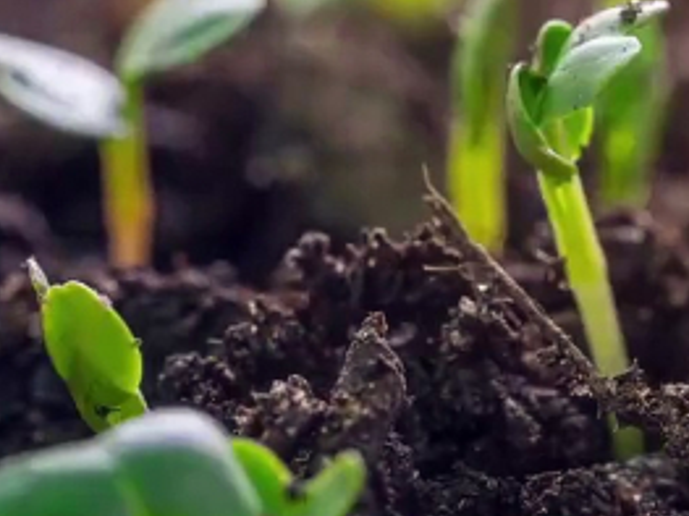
Tell me the distance between the camera and the young sprout at (559, 147). Tell me briefly.
=> Roughly 11.4 in from the viewpoint.
Checking: how far is the spot at (404, 297) from my camera right now? Answer in a sentence.
=> I'd say 11.8 in.
nearer the camera? the spot at (229, 129) or the pair of leaves at (140, 51)
Tell me briefly.
=> Looks like the pair of leaves at (140, 51).
Is the spot at (349, 134) nearer to the camera than the spot at (320, 423), or the other way round? Answer in a sentence.
=> The spot at (320, 423) is closer.
How far from the young sprout at (559, 147) is the spot at (404, 297)? Tell me briefly.
=> 1.0 in or so.
Checking: how far is the pair of leaves at (140, 51) from the spot at (229, 129)? Tell me briefly.
=> ~3.5 in
